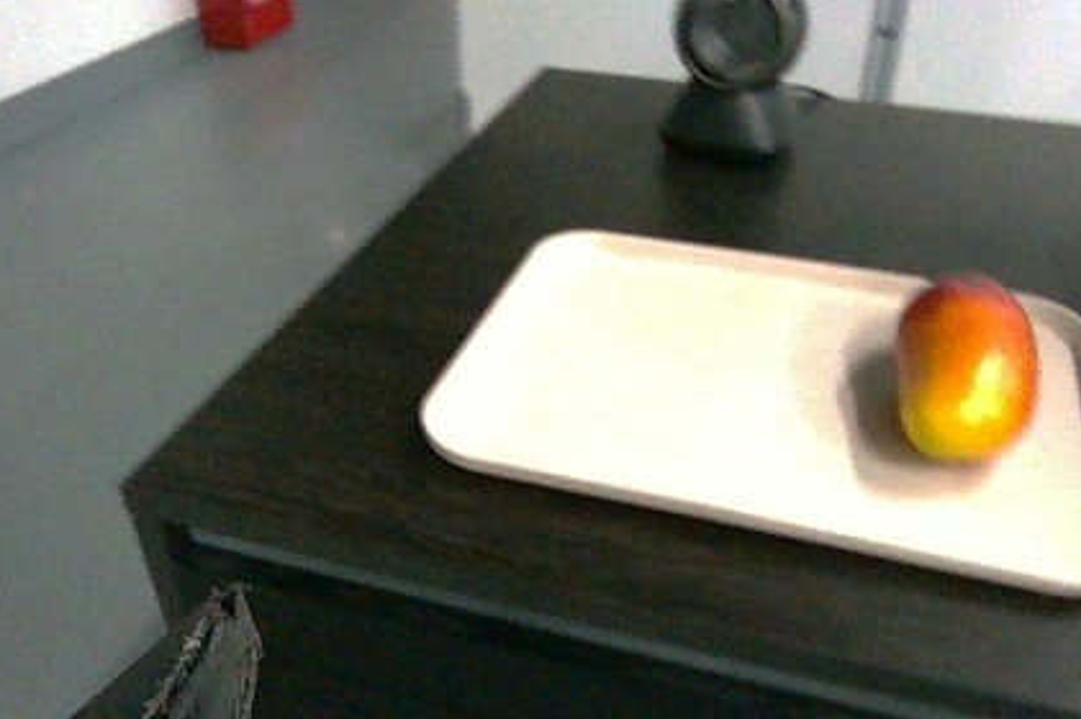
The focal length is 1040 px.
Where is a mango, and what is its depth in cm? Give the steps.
Pixel: (966, 371)
Edges: (894, 371), (1038, 371)
Apparent size = 1038 - 894 = 144 px
True size ≈ 5.9 cm
Distance = focal length × true size / apparent size = 1040 × 5.9 / 144 = 42.6 cm
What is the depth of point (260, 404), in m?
0.495
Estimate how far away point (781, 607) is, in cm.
39.0
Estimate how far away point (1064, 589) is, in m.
0.390
